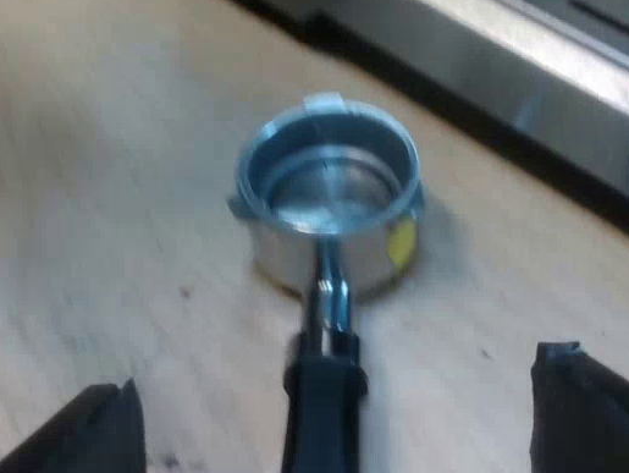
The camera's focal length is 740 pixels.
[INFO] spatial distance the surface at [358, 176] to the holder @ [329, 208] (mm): 17
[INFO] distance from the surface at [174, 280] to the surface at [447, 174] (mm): 112
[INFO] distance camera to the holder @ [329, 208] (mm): 256
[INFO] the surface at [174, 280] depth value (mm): 265
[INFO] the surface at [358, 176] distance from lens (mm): 263
